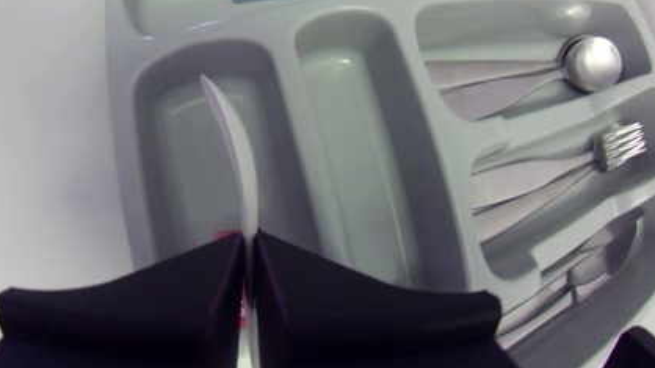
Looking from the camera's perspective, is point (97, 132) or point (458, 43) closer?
point (97, 132)

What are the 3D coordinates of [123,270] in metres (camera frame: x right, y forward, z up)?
(-0.092, 0.142, -0.043)

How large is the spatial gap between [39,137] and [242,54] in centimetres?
11.7

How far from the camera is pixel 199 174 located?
0.490 ft

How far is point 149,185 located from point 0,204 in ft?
0.334

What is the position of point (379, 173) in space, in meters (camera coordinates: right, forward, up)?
(0.025, 0.165, 0.005)

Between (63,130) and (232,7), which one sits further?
(232,7)

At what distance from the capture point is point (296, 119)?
0.128 m

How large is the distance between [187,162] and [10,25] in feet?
0.523

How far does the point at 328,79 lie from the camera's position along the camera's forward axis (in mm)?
163

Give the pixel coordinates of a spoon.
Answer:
(589, 60)

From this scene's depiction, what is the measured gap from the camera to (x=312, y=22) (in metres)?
0.135

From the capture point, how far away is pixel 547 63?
0.680ft

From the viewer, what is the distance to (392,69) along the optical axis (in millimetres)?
147

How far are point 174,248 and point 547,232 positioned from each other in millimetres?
187

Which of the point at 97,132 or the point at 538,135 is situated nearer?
the point at 97,132

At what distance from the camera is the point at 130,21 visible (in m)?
0.128

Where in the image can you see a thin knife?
[243,155]

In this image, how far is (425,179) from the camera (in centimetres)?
14.4
